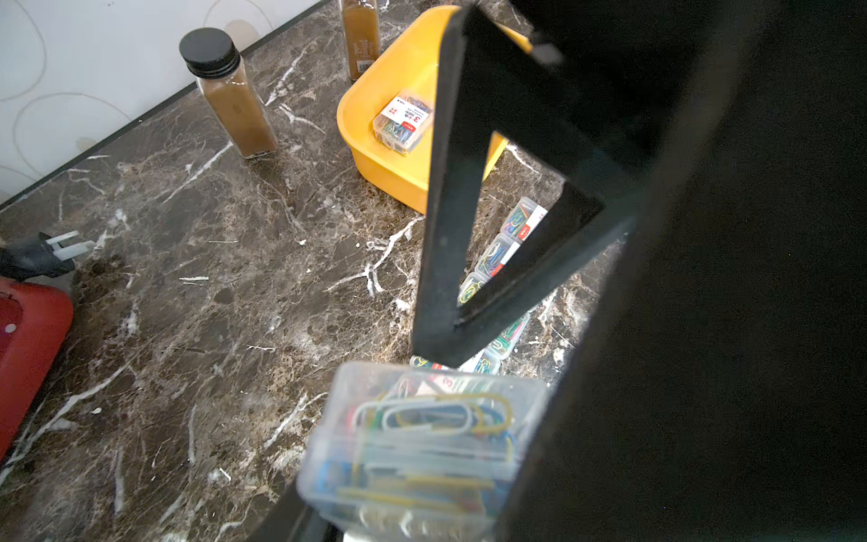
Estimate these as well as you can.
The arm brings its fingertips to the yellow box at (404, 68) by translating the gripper 3.0 cm to the left, 12.6 cm up and 37.0 cm forward.
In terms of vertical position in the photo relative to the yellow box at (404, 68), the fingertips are further down.
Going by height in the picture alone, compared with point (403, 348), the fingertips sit lower.
